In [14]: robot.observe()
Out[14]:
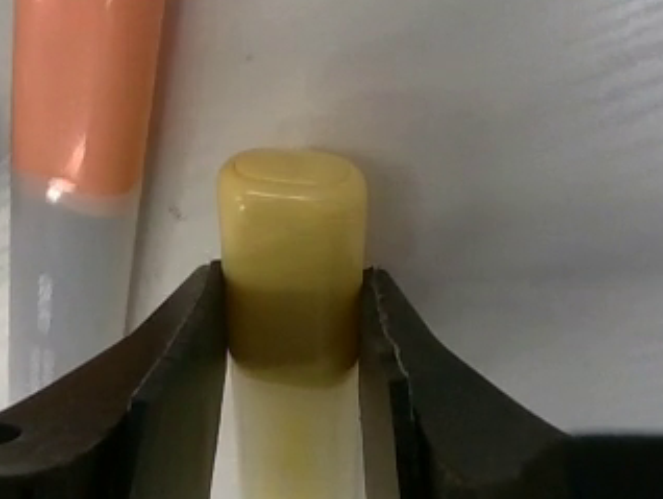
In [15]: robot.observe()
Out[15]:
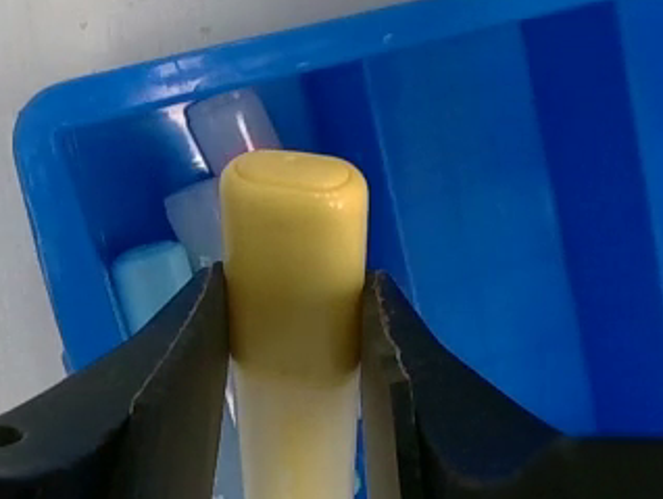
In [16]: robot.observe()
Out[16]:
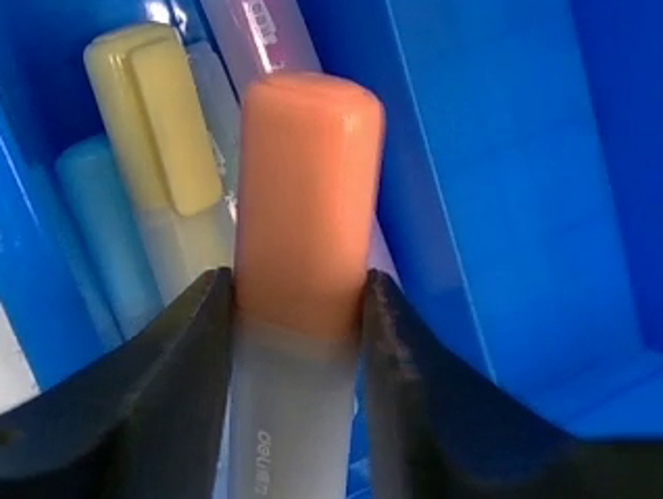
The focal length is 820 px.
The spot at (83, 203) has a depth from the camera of 197 mm.
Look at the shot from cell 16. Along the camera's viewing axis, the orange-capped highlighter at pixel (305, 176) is 130 mm out.
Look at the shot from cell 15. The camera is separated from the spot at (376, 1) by 280 mm.
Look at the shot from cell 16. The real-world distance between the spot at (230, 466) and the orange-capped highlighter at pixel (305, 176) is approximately 64 mm.
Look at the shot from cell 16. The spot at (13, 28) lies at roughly 198 mm from the camera.
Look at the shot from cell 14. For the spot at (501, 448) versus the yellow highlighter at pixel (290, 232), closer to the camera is the spot at (501, 448).
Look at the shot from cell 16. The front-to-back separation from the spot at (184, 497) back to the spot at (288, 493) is 51 mm.
